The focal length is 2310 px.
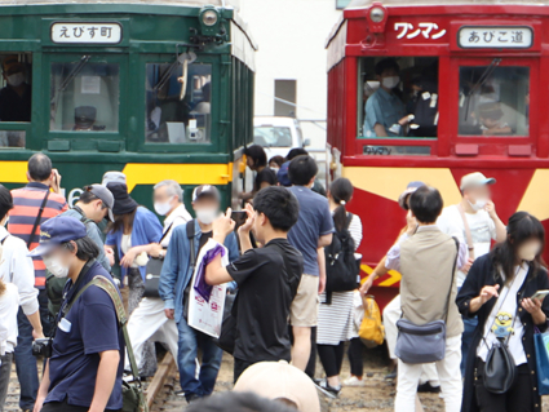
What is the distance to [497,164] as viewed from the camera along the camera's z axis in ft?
64.6

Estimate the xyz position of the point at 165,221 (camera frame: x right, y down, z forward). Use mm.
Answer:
(-784, 112, 16692)

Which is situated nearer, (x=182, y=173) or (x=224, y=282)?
(x=224, y=282)

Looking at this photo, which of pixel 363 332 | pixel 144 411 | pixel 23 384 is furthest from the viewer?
pixel 363 332

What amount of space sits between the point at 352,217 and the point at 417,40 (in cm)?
226

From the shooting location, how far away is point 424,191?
14024 millimetres

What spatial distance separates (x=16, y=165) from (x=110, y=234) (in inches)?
100

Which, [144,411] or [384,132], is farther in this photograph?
[384,132]

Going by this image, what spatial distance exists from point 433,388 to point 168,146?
3.11 meters

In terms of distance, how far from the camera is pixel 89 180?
65.5 feet

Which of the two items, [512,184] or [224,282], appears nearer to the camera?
[224,282]

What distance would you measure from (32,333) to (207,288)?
4.98ft

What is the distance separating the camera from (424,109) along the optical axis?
65.7 ft

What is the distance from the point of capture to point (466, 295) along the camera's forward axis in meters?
12.8

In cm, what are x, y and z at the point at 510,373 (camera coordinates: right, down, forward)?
(124, 88, 1214)

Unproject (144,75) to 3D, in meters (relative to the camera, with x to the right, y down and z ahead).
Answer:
(-1.13, -1.13, 20.06)

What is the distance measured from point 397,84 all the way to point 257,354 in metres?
9.06

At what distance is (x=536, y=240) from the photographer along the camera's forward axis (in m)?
12.4

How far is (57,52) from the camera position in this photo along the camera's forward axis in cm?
2001

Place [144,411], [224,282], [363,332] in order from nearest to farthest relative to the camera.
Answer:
[144,411] → [224,282] → [363,332]

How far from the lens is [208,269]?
12179mm

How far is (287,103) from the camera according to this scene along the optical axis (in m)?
72.0

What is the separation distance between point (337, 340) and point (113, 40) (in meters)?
3.81
